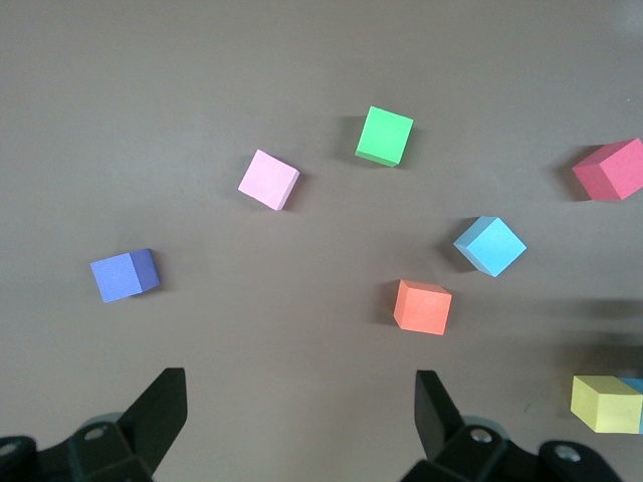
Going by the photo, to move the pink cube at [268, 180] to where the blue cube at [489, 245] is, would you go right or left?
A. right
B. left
A. right

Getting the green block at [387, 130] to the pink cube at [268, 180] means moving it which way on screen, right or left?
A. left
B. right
A. left

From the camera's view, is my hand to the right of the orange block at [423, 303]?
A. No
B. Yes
A. No

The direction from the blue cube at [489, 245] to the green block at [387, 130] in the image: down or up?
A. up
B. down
A. up

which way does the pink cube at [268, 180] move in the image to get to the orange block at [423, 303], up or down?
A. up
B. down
B. down

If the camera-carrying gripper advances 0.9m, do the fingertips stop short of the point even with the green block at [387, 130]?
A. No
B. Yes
A. No

